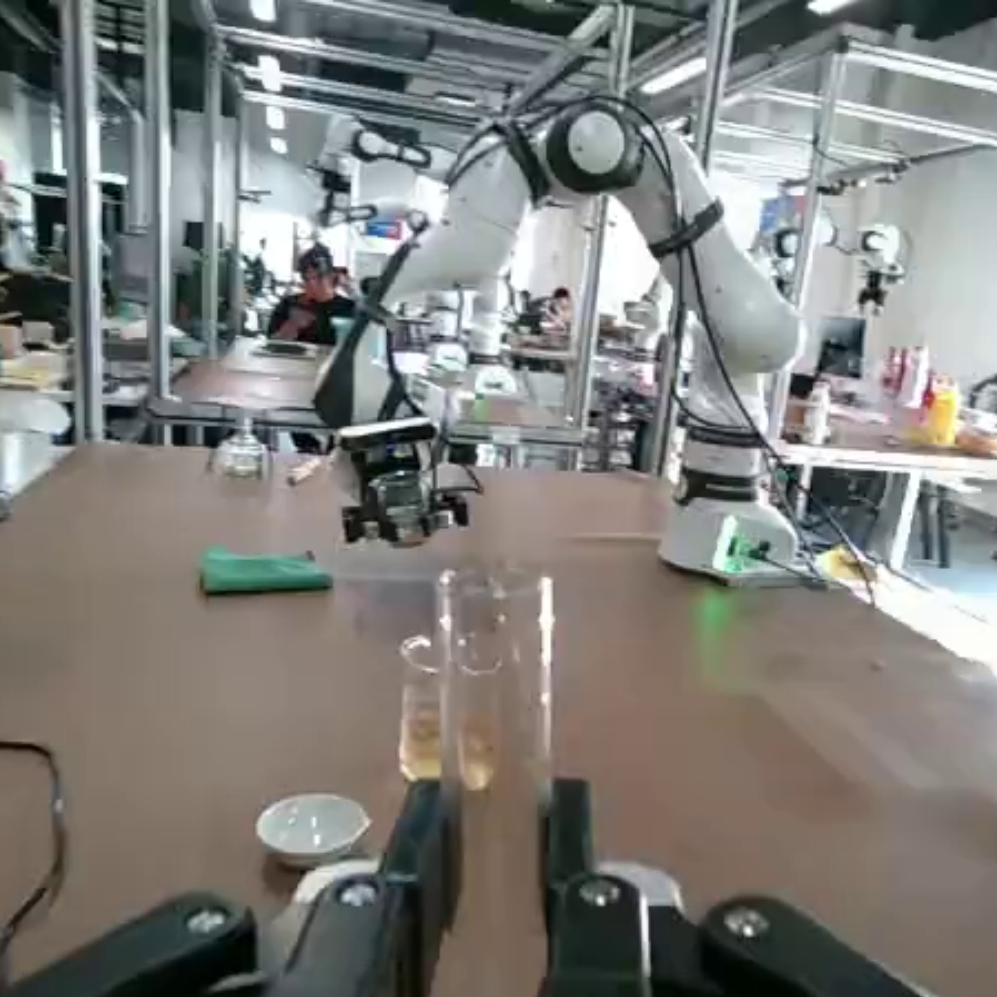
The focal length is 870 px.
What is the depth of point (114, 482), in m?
1.380
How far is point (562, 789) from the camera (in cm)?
14.3
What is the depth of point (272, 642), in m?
0.850
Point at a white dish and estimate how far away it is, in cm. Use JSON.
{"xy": [307, 831], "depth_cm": 53.7}
